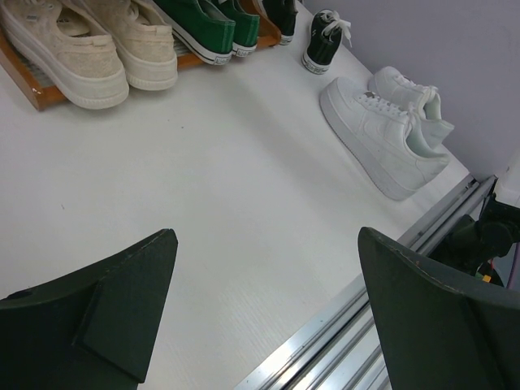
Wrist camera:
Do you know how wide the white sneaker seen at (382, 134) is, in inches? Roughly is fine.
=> 5 inches
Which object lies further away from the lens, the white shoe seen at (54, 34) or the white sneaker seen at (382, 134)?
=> the white sneaker
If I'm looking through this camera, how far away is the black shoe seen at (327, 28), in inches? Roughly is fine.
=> 27 inches
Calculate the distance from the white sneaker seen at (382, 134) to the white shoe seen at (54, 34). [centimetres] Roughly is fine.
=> 49 centimetres
